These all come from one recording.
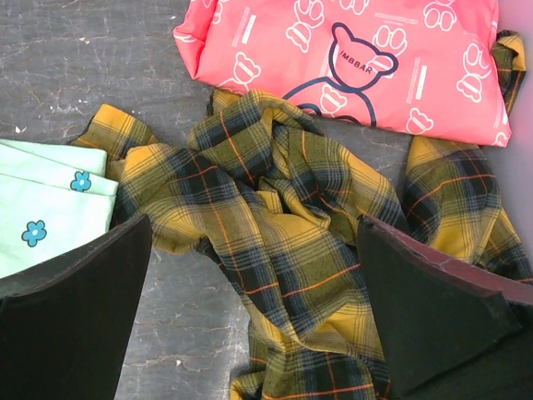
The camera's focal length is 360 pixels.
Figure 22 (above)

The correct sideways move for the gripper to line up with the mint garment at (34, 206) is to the left.
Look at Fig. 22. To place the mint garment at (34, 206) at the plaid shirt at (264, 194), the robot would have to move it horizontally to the right in the image.
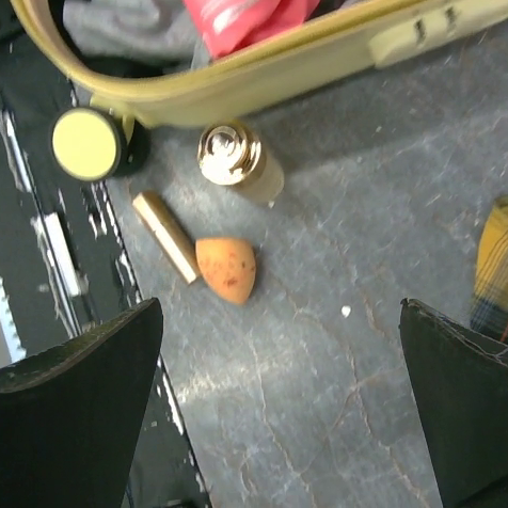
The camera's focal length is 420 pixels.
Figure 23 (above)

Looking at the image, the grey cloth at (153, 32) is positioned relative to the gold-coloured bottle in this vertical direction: up.
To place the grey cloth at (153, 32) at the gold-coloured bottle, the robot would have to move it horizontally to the right in the image.
